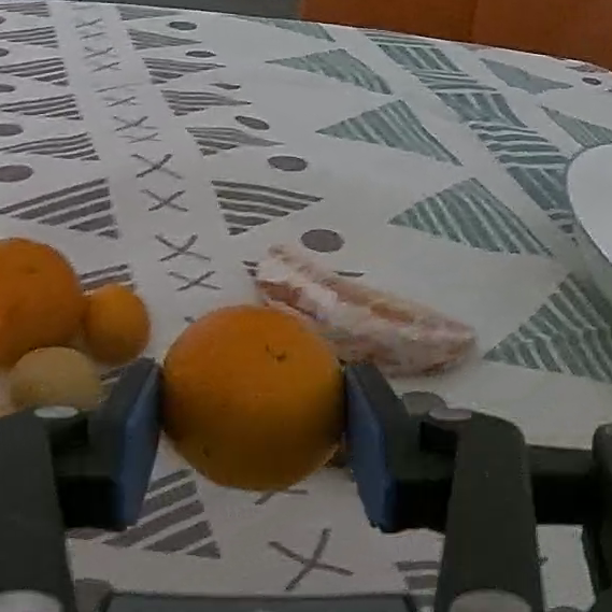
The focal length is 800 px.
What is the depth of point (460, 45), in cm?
60.6
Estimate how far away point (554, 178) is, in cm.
43.5
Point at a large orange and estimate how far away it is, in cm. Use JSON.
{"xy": [250, 381], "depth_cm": 13.0}
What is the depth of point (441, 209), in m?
0.373
